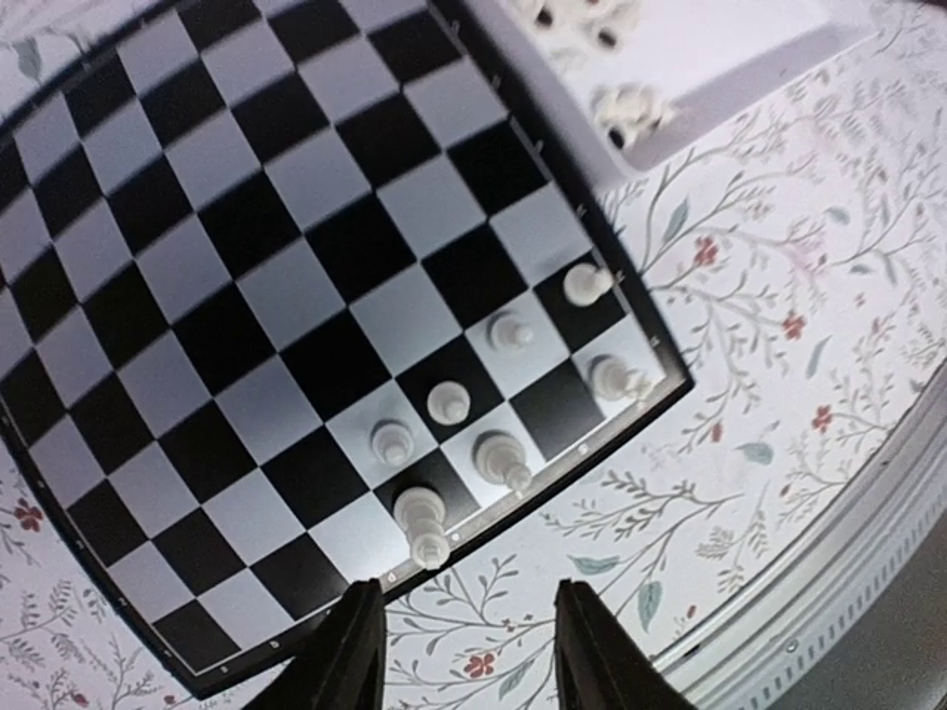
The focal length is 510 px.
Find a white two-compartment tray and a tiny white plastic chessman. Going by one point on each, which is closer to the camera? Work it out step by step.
White two-compartment tray: pixel (721, 55), depth ≈ 22.4 cm
Tiny white plastic chessman: pixel (449, 400), depth ≈ 18.6 cm
Compare the depths: 18.6 < 22.4
Answer: tiny white plastic chessman
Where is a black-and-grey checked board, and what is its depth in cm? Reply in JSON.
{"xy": [274, 213], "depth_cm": 17.6}
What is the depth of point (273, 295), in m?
0.177
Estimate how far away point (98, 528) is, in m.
0.166
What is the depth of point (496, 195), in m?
0.191
